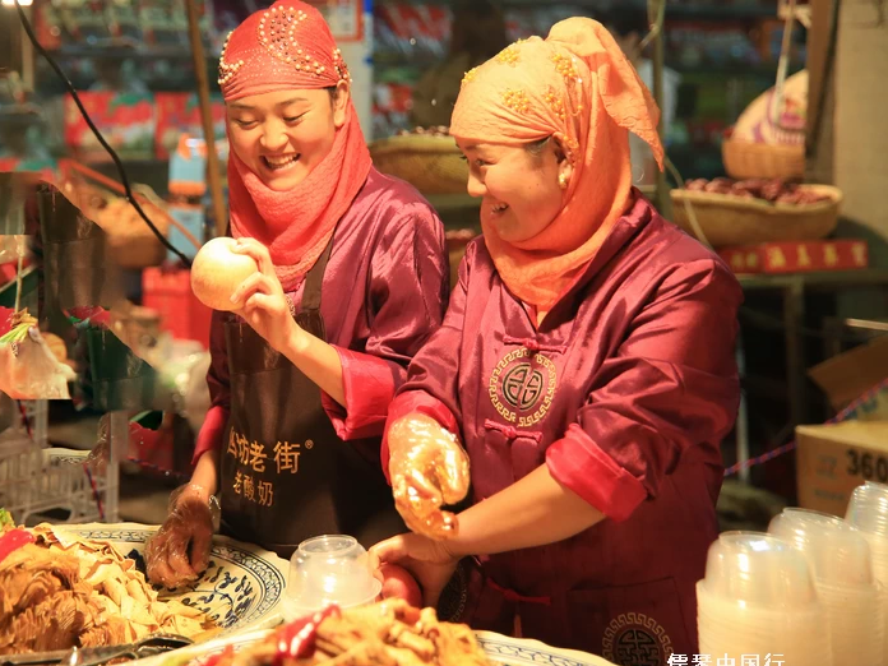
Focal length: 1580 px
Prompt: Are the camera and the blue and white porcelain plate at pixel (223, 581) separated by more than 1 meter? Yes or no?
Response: Yes.

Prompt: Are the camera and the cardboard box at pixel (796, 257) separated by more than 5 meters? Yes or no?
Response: No.

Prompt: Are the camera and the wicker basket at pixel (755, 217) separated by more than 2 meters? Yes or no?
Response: Yes.

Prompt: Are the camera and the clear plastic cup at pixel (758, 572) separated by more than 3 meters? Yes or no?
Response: No.

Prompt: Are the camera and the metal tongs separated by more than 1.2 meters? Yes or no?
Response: Yes.

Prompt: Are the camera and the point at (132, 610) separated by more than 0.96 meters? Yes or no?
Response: Yes.

